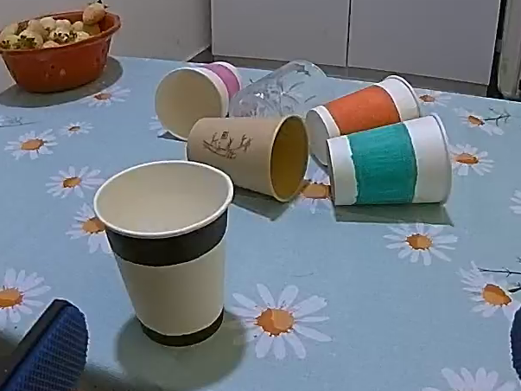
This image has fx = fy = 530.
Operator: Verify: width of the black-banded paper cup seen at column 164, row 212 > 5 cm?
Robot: Yes
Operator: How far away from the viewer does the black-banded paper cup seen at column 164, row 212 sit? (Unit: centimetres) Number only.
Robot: 30
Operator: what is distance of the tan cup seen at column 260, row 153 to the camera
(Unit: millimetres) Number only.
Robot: 409
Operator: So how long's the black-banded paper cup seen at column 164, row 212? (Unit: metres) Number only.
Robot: 0.11
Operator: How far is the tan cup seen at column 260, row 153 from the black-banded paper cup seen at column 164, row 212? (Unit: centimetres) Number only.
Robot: 13
